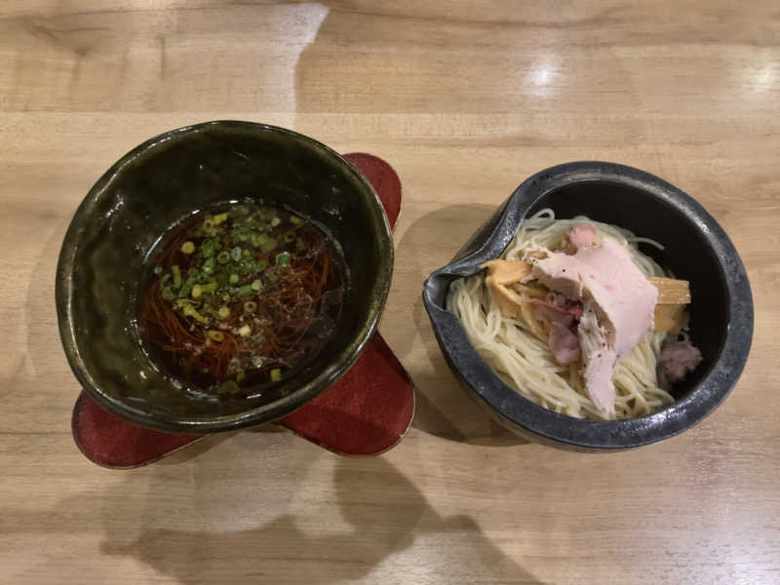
- nearest to cam (the black bowl rim at (253, 412)|the pork slice at (601, 307)): the black bowl rim
- the black bowl rim at (253, 412) physical width: 164 millimeters
- the pork slice at (601, 307) distance from the black bowl rim at (253, 412): 199 millimeters
